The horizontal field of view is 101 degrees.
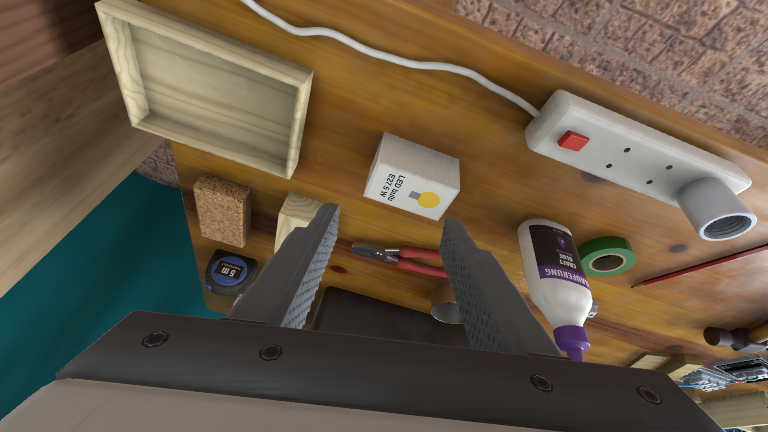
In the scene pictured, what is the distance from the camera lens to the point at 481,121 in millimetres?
312

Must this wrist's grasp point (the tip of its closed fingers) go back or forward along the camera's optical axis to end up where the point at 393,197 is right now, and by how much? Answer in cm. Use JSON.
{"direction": "forward", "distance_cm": 12.5}

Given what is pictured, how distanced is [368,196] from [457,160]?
103 mm

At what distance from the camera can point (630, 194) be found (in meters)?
0.351

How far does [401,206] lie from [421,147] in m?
0.066

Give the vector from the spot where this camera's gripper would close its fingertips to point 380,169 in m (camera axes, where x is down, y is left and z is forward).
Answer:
(-0.052, 0.007, 0.100)

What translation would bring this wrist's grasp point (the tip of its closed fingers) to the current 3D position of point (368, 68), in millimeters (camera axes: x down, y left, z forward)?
(-141, 18, 81)

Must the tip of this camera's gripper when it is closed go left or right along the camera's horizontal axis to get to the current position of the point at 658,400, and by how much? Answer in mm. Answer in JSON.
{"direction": "right", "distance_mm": 55}

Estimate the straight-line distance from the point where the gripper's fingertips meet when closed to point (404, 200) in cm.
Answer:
12.9

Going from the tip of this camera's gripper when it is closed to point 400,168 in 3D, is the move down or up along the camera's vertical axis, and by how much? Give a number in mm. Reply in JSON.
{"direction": "up", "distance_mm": 53}

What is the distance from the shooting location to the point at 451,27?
0.257m

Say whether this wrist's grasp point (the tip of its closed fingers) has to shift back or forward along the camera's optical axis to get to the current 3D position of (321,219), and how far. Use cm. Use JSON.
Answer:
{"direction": "back", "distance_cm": 3.6}

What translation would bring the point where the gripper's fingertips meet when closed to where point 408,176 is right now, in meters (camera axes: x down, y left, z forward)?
(-0.046, -0.020, 0.101)

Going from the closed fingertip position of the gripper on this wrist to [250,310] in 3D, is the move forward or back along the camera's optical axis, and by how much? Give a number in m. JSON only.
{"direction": "back", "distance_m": 0.112}

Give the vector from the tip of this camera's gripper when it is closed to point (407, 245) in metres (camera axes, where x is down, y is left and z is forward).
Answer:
(0.035, -0.030, 0.259)

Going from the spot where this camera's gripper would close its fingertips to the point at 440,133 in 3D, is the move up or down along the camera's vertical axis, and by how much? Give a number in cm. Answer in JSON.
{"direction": "up", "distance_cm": 9.2}

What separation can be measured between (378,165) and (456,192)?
81 millimetres

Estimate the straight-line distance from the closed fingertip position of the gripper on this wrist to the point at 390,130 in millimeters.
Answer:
158

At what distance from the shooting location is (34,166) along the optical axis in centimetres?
65.8

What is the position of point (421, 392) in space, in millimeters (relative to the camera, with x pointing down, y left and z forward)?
(35, -7, 63)
